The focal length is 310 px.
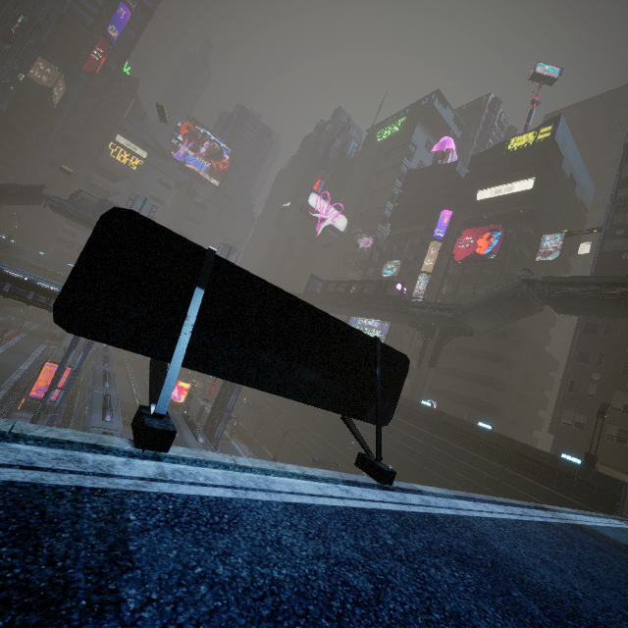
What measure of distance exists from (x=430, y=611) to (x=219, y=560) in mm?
2027

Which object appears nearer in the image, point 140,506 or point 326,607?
point 326,607

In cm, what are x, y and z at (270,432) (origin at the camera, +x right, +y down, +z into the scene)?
(-650, 1759, 4672)

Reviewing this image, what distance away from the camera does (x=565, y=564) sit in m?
5.79

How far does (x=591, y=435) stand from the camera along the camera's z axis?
89.6ft

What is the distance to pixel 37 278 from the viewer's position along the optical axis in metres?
24.1

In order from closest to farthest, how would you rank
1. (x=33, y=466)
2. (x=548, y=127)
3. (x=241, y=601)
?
(x=241, y=601)
(x=33, y=466)
(x=548, y=127)

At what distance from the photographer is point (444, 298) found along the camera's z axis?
143 feet

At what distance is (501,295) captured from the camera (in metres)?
29.0

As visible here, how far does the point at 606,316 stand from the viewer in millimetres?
25781

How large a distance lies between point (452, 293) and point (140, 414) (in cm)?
4741

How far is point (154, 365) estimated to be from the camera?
509cm

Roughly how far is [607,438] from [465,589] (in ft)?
115

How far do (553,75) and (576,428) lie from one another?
5210cm

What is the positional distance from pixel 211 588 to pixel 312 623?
766 mm

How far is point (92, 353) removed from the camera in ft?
160

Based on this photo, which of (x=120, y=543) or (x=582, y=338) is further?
(x=582, y=338)

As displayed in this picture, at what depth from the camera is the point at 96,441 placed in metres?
3.52

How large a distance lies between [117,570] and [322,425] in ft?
128

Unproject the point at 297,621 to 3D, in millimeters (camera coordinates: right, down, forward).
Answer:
(-114, 2164, 2209)

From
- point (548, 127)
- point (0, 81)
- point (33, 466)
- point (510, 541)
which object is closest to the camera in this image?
point (33, 466)

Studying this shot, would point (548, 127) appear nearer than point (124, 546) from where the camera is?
No

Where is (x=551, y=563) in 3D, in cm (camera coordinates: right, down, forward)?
(420, 441, 555)
